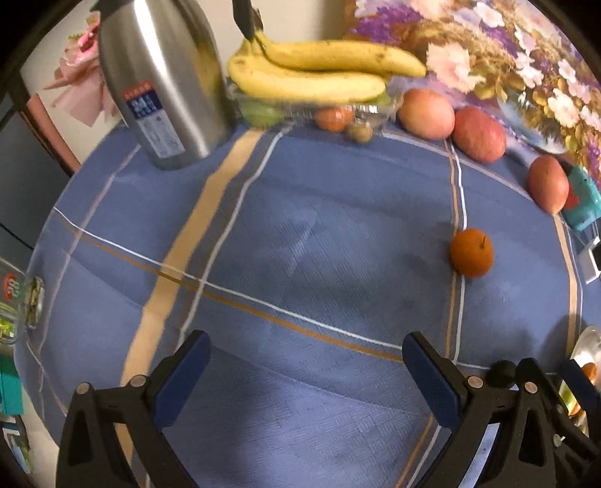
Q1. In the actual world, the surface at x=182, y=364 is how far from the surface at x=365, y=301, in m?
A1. 0.120 metres

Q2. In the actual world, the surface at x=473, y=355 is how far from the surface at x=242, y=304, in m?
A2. 0.179 metres

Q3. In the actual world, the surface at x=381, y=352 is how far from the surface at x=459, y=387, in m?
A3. 0.082 metres

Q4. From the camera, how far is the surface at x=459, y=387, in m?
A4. 0.059 metres

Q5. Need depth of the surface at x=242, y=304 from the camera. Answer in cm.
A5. 15.6 centimetres

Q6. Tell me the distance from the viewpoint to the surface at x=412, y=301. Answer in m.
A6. 0.151 metres

